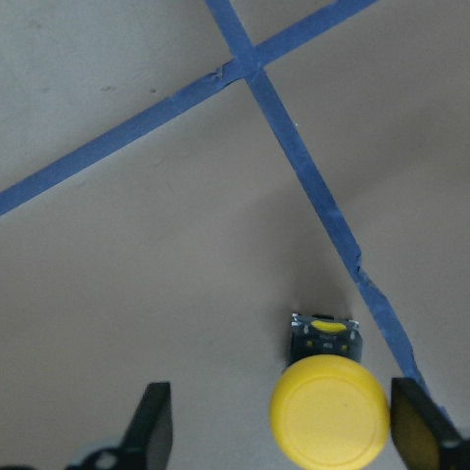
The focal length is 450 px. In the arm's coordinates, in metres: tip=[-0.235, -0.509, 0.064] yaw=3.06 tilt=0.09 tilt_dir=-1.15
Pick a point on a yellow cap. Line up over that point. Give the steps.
Yellow cap: at (329, 413)
Going straight down, the gripper lands at: (279, 398)
Offset right in the picture ≈ 0.017 m
Offset up in the picture ≈ -0.004 m
Picture right, in the arm's axes = (cos(yaw), sin(yaw)) = (cos(3.06), sin(3.06)) = (-0.997, 0.082)
Picture up, in the arm's axes = (-sin(yaw), cos(yaw)) = (-0.082, -0.997)
Move = offset right * picture right + offset up * picture up = 0.017 * (-0.997, 0.082) + (-0.004) * (-0.082, -0.997) = (-0.017, 0.005) m
Target = tip + move = (-0.235, -0.509) + (-0.017, 0.005) = (-0.252, -0.504) m
Distance to move = sqrt((-0.017)^2 + 0.005^2) = 0.018 m
Lined up already (within 0.02 m)? 0.018 < 0.02, so yes
